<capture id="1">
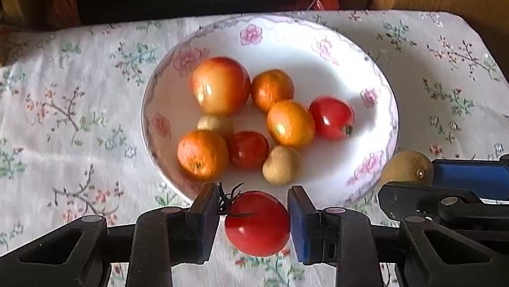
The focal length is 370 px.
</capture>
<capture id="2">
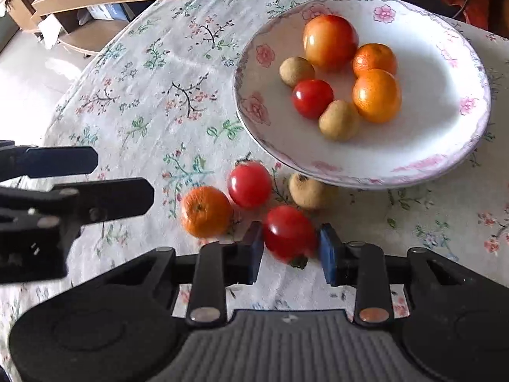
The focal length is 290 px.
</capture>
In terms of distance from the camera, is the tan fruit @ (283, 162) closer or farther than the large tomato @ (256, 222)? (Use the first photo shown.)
Farther
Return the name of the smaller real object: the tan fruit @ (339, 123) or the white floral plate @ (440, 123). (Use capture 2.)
The tan fruit
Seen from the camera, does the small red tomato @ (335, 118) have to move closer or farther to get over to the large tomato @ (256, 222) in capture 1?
Closer
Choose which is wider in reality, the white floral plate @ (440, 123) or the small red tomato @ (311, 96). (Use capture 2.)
The white floral plate
